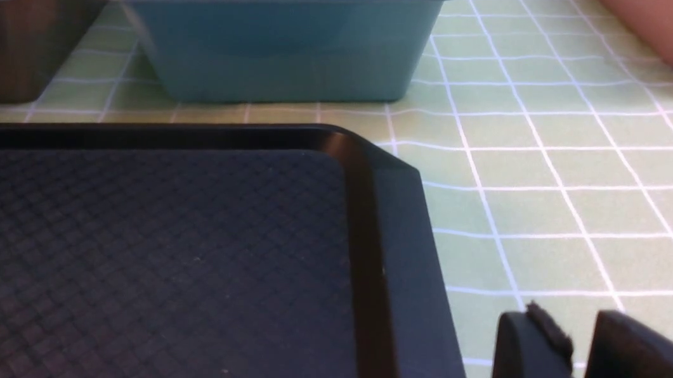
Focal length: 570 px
Prompt: whats closer to the camera point 134,236 or point 451,18
Response: Point 134,236.

Prompt: whats closer to the camera point 34,260 or point 6,157
Response: Point 34,260.

Prompt: Report the depth value at point 300,10.
Response: ~13 inches.

